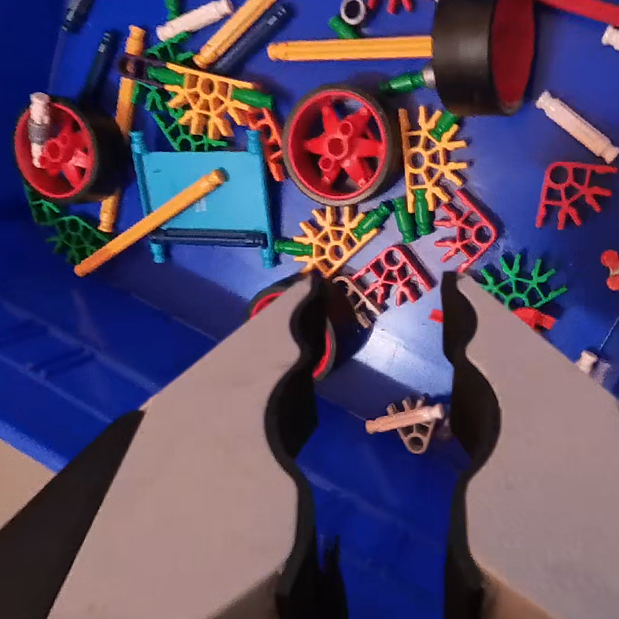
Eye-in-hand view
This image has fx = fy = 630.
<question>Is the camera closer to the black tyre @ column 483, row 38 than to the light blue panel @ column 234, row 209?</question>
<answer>Yes</answer>
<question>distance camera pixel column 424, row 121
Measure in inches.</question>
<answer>9.1in</answer>
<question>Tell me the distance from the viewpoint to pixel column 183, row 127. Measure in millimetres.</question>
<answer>274mm</answer>
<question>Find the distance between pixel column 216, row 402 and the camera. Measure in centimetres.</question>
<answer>9.7cm</answer>
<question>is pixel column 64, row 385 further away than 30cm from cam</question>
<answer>No</answer>
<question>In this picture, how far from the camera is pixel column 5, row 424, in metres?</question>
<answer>0.214m</answer>
